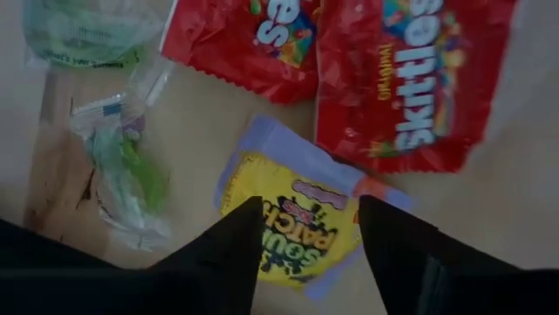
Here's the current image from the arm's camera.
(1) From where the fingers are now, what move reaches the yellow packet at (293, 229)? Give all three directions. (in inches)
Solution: Left by 0.2 in, down by 0.4 in, forward by 0.1 in.
